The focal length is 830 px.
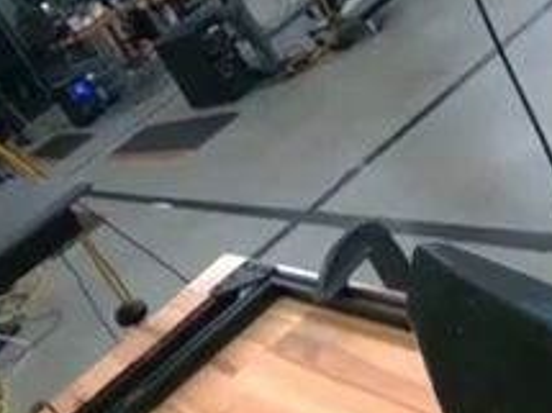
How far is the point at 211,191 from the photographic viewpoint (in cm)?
401.6

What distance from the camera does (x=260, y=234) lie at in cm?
333.2

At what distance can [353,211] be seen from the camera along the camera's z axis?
122.46 inches

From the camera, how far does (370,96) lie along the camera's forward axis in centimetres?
400.7

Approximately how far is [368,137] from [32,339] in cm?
165.3

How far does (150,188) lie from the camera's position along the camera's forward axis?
4.580 m

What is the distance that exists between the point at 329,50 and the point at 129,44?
1.399 meters

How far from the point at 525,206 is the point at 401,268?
1.857m

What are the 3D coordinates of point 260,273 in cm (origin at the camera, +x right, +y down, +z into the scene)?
(-2.1, 7.0, 91.7)

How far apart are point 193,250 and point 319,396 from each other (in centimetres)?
285.8

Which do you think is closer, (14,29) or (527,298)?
(527,298)

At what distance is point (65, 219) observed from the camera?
1191 mm

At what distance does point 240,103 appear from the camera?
16.681 feet

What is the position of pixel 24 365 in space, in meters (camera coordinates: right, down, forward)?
(-1.013, 0.647, 3.291)

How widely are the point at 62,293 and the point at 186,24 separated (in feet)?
6.680

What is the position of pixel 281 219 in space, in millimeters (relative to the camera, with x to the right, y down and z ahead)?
(3, 47, 3372)

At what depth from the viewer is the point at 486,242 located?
2.534 m

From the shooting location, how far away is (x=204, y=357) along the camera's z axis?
85.6 centimetres

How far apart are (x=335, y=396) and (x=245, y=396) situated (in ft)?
0.332
